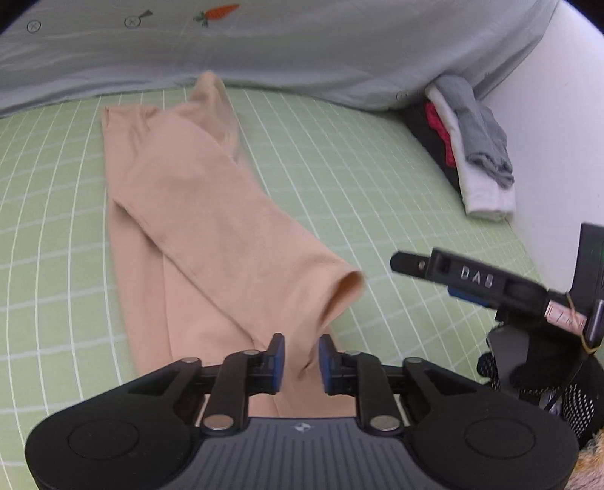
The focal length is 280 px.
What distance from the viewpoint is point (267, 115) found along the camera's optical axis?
43.6 centimetres

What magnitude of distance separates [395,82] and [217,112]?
0.452 meters

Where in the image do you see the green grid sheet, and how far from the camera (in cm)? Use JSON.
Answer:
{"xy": [339, 169], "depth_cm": 42.6}

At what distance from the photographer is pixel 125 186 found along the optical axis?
235mm

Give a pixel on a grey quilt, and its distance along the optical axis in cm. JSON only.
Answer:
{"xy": [302, 45], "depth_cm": 41.0}

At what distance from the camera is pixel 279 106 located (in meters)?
0.468

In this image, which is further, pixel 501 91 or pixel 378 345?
pixel 501 91

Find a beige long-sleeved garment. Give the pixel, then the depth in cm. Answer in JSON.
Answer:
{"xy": [181, 210], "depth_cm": 24.7}

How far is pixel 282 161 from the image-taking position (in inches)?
15.11

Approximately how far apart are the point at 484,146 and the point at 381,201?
30.6cm

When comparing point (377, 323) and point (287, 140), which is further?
point (287, 140)

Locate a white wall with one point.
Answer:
[558, 132]

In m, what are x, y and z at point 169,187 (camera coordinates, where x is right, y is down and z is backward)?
(-0.129, -0.085, -0.247)

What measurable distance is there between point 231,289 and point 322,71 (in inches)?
20.40

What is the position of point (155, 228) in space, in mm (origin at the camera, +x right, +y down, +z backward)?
(-135, -43, -235)

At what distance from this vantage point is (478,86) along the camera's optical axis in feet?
1.879

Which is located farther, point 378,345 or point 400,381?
point 378,345

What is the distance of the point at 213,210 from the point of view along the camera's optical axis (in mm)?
255

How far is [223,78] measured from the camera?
1.393ft

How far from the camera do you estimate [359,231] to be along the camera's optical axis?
1.216ft

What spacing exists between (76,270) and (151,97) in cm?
33.9
